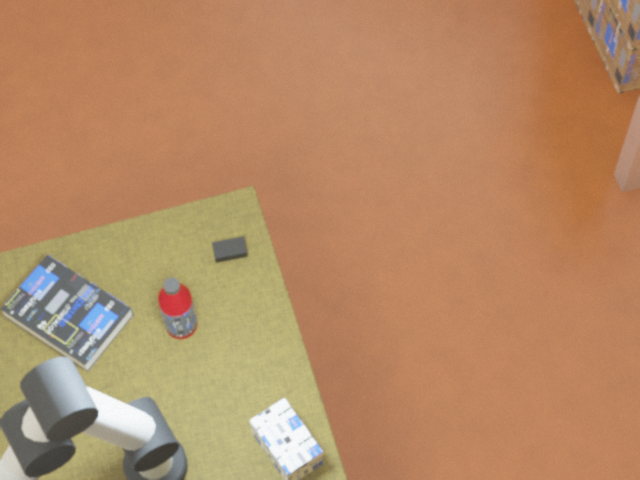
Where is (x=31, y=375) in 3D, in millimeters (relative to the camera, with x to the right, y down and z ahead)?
(-442, 207, 2172)

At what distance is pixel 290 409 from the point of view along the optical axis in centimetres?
262.1

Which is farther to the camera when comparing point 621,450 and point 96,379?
point 621,450

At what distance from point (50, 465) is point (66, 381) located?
18.0cm

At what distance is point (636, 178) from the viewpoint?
11.953 feet

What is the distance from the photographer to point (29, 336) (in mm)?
2775

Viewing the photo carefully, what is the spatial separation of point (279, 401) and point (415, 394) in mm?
877

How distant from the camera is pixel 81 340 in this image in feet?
8.974

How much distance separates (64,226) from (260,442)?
124.7cm

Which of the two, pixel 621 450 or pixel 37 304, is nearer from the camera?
pixel 37 304

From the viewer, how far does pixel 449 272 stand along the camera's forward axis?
359.9 cm

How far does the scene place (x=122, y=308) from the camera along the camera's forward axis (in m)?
2.765

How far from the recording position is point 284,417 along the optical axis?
2.614 m

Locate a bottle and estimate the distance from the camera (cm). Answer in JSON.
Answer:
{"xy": [177, 309], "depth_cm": 265.2}

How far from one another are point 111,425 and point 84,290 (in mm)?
541

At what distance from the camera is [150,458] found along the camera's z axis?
245.5 centimetres

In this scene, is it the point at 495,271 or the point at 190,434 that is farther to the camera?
the point at 495,271

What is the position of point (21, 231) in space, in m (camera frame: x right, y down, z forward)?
(-0.774, -0.022, 3.677)

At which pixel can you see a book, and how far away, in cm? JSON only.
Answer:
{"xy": [67, 312], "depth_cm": 276.3}
